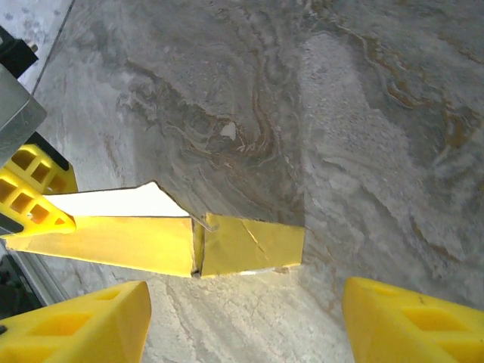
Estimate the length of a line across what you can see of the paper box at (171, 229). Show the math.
True span ≈ 17.1 cm
Opposite edges: (68, 213), (302, 251)
Apparent span = √((302 - 68)² + (251 - 213)²) = 237 px
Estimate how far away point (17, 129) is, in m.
0.105
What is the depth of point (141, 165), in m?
0.380
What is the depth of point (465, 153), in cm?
20.1
